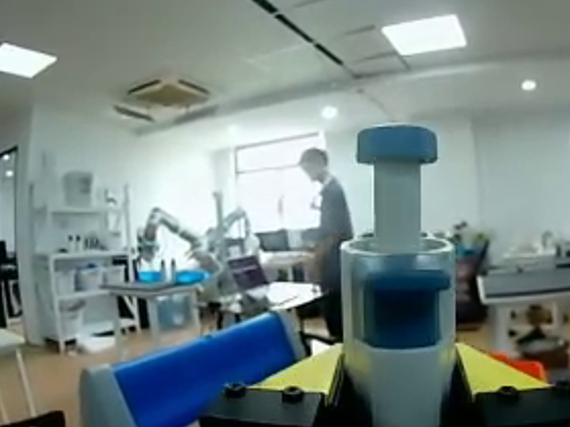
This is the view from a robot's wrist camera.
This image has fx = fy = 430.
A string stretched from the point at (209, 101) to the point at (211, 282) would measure 2.35m.
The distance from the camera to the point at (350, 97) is 4.59m.
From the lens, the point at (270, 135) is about 6.16m away.
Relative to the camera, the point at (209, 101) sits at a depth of 4.73m.
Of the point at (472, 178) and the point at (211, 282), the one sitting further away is the point at (472, 178).
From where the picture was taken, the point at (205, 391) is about 0.38m away.
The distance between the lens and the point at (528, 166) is 4.77m.
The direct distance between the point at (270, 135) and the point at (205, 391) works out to 5.92m.
